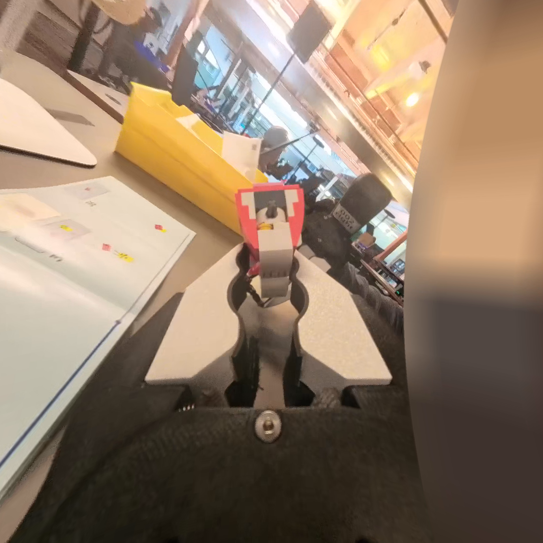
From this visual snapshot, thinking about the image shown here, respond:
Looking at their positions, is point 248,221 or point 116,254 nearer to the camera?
point 248,221

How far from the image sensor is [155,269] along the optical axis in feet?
0.72

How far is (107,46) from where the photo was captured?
94.82 inches

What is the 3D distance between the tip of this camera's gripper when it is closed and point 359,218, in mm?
168

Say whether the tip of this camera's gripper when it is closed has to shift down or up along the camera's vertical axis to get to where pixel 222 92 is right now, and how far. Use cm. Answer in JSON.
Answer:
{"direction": "up", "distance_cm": 377.1}

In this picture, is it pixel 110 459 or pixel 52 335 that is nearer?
pixel 110 459

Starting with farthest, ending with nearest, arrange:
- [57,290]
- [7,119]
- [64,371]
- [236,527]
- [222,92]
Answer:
1. [222,92]
2. [7,119]
3. [57,290]
4. [64,371]
5. [236,527]

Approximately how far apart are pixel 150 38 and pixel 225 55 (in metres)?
1.59

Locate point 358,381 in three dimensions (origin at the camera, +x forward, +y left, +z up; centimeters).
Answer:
(6.3, -2.4, -3.1)

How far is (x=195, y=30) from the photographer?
4.58 metres

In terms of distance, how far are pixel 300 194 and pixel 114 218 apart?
216 mm

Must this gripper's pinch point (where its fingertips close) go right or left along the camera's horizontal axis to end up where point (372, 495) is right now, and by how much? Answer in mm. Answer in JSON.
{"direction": "right", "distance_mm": 18}

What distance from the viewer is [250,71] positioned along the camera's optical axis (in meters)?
4.85

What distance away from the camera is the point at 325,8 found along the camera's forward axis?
4.21 m

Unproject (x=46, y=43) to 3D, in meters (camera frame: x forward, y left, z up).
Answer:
(2.691, 2.658, 2.691)

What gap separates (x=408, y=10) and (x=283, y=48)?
2.42 meters

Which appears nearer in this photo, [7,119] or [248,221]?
[248,221]

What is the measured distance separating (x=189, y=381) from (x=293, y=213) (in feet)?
0.28

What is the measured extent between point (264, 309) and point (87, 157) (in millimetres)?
296

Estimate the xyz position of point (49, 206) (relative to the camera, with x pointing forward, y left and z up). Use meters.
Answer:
(0.187, 0.183, 0.053)

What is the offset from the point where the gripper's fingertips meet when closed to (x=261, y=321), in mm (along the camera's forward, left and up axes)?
(134, 13, -78)

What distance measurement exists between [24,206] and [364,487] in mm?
254

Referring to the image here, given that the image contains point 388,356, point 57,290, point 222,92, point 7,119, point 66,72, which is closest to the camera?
point 388,356

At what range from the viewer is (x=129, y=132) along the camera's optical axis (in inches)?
13.70

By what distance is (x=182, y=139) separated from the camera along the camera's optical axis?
357 mm

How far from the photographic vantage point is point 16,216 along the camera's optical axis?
157 mm

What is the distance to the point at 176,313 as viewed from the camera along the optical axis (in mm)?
85
